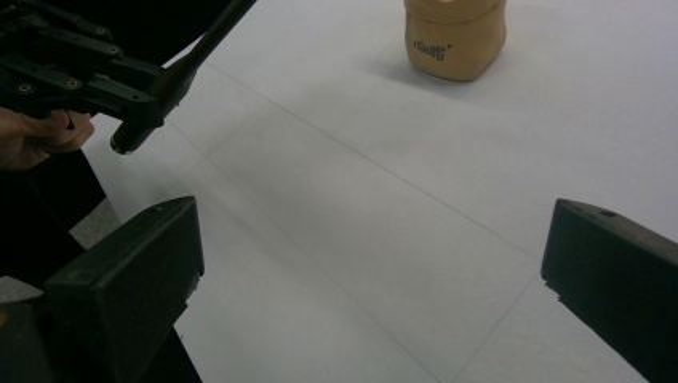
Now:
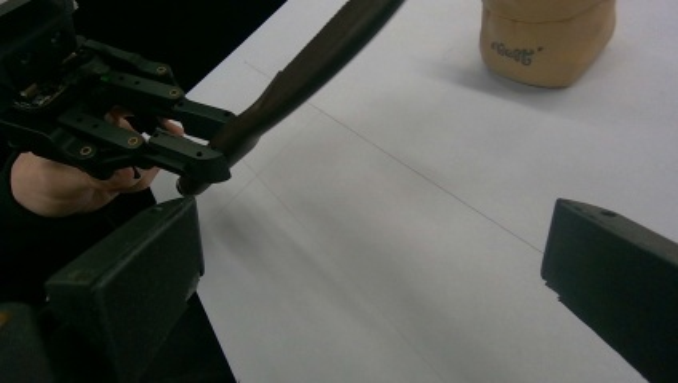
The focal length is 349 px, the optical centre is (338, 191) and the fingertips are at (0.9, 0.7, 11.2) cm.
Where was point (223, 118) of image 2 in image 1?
[158, 73]
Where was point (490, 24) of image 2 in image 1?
[411, 26]
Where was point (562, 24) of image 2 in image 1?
[463, 26]
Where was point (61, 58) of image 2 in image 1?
[2, 8]
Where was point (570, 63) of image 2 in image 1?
[472, 59]
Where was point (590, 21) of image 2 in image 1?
[485, 25]
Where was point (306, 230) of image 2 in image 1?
[249, 199]
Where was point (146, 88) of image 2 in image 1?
[85, 44]
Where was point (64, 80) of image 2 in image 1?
[3, 27]
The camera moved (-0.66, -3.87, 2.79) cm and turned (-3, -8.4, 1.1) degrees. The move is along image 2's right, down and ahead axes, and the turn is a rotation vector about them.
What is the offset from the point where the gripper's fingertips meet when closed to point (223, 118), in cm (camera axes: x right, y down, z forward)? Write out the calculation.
Match in image 1: (158, 73)
Lens distortion: small
Without the rotation = (158, 73) rotated by (3, 8.4, -1.1) degrees = (214, 63)
Parallax in y = 63 - 118 = -55 px
Pixels from centre = 63 - 191 = -128 px
Depth = (focal length * move down - pixels from centre * move ahead) / parallax = (349 * (-3.87) - (-128) * 2.79) / (-55) = (-1350.63 - (-357.12)) / (-55) = -993.51 / (-55) = 18.1 cm
Right of the camera = (x - centre x) * depth / focal length = (223 - 338) * 18.1 / 349 = -6.0 cm
Down from the camera = (y - centre y) * depth / focal length = (118 - 191) * 18.1 / 349 = -3.8 cm
From the fingertips = (right, down, depth) - fingertips = (-6.0, -3.8, 18.1) - (0.9, 0.7, 11.2) = (-6.9, -4.5, 6.9) cm
Is that point where the fingertips would close? no
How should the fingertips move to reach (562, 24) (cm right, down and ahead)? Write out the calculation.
Match in image 1: (463, 26)
Lens distortion: small
Without the rotation = (463, 26) rotated by (3, 8.4, -1.1) degrees = (525, -12)
Parallax in x = 525 - 562 = -37 px
Pixels from centre = 525 - 338 = 187 px
Depth = (focal length * move right - pixels from centre * move ahead) / parallax = (349 * (-0.66) - 187 * 2.79) / (-37) = (-230.34 - 521.73) / (-37) = -752.07 / (-37) = 20.3 cm
Right of the camera: about 13.2 cm
Down from the camera: about -9.8 cm
From the fingertips = (right, down, depth) - fingertips = (13.2, -9.8, 20.3) - (0.9, 0.7, 11.2) = (12.3, -10.5, 9.1) cm
Is that point where the fingertips would close? no
